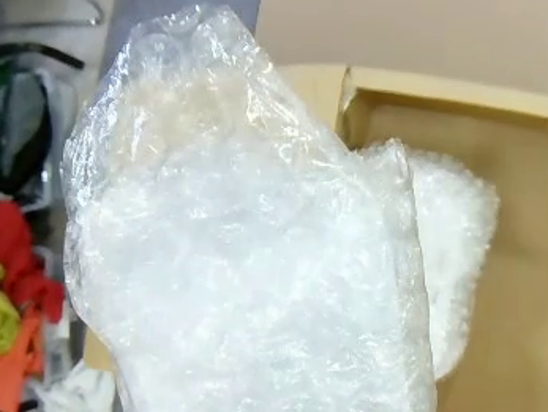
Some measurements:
**Question:** Is the wrapped clock at pixel <255, 349> less than 0.05 m from the camera? (Y/N)
**Answer:** N.

**Question:** please estimate depth for point <514, 387>
Reply in plain English.
**Answer:** In this image, the depth of point <514, 387> is roughly 0.360 m.

**Question:** how far past point <226, 161> is point <484, 248>, depth-wise
Reply in plain English.
**Answer:** Relative to point <226, 161>, point <484, 248> is further back by 0.249 m.

**Question:** Distance, point <5, 109> to the wrapped clock at pixel <255, 349>? Reply in plain English.
**Answer:** A string stretched from point <5, 109> to the wrapped clock at pixel <255, 349> would measure 1.530 m.

**Question:** From where this photo was taken, how far away is point <5, 109>? Reply in plain English.
**Answer:** The distance from the camera to point <5, 109> comes out to 1.414 m.

**Question:** Tell me the distance from the viewpoint to point <43, 319>. Reply in plain English.
**Answer:** From the viewpoint of this photo, point <43, 319> is 1.351 m away.

**Question:** Are the camera and point <67, 332> more than 0.65 m apart? (Y/N)
**Answer:** Y.

**Question:** What is the direct line distance between point <8, 322> and point <484, 248>? Reply in plain English.
**Answer:** Point <8, 322> and point <484, 248> are 1.288 m apart.

